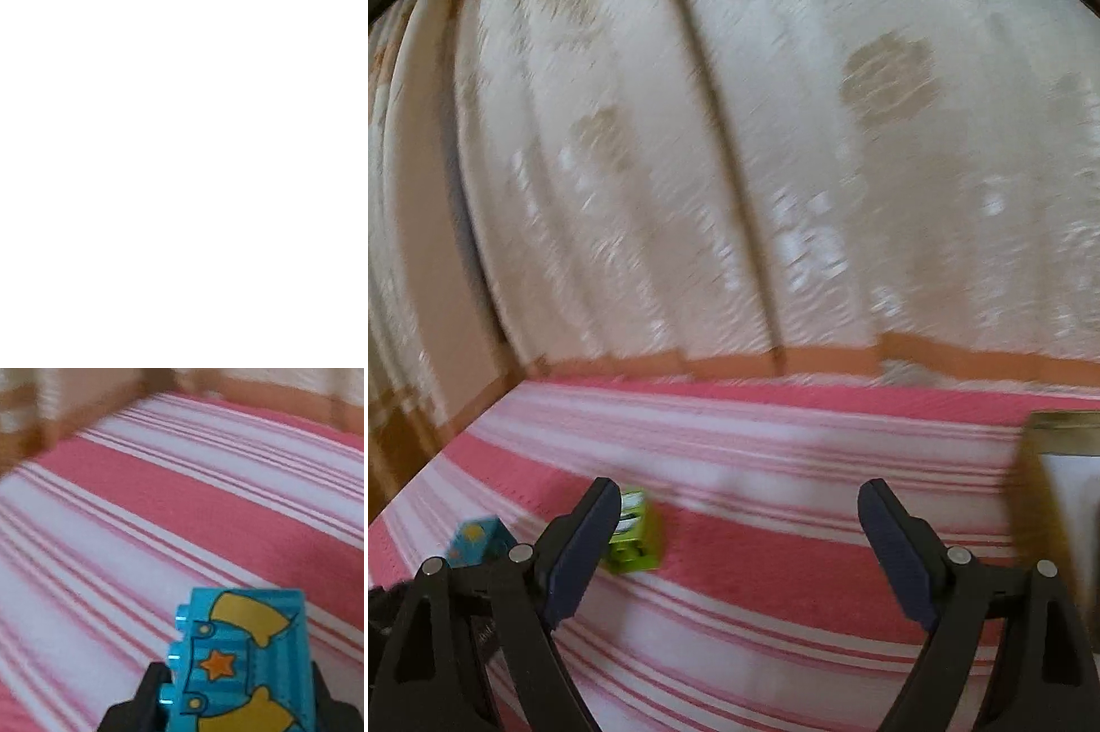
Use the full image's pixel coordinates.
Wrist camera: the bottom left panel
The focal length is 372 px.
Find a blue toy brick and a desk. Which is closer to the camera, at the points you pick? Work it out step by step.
Blue toy brick: at (243, 698), depth ≈ 9.5 cm
Desk: at (12, 650), depth ≈ 15.2 cm
Compare the depths: 9.5 < 15.2
Closer to the camera: blue toy brick
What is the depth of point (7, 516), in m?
0.23
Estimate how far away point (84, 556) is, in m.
0.20
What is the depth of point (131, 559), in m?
0.19
